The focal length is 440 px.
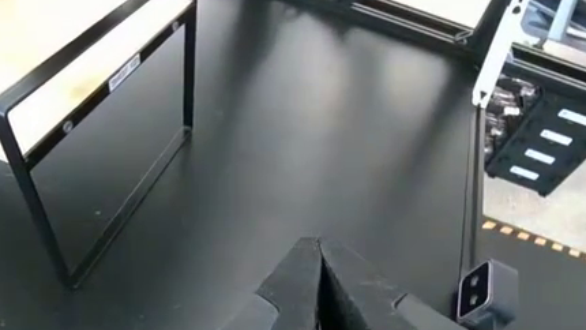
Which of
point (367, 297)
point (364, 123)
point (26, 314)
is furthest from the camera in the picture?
point (364, 123)

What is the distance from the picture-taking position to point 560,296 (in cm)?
146.0

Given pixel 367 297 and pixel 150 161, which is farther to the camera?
pixel 150 161

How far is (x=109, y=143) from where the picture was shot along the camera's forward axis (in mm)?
436

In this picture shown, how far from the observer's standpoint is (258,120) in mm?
499

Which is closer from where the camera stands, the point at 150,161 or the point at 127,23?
the point at 127,23

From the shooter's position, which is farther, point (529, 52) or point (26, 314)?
point (529, 52)

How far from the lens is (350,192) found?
455 millimetres

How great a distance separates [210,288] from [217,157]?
14.5cm

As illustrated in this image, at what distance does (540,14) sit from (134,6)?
7.020 ft

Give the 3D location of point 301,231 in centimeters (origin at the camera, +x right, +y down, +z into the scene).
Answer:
(0.8, 6.2, 41.2)

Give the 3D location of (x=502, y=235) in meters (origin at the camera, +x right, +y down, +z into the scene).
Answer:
(0.753, 0.254, 1.597)

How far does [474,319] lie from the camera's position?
1.145ft

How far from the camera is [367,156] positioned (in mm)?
496

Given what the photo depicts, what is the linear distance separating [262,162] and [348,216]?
0.340ft

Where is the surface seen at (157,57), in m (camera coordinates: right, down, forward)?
(-0.166, -0.130, 0.538)

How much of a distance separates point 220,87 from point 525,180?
0.554 m

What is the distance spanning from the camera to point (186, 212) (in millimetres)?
401

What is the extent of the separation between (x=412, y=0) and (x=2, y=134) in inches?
26.64

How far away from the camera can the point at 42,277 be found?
334 millimetres

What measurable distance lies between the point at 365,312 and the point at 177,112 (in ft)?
1.465

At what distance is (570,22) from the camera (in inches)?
77.10

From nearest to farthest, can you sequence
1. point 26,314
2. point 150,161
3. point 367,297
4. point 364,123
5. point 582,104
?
point 367,297 < point 26,314 < point 150,161 < point 364,123 < point 582,104
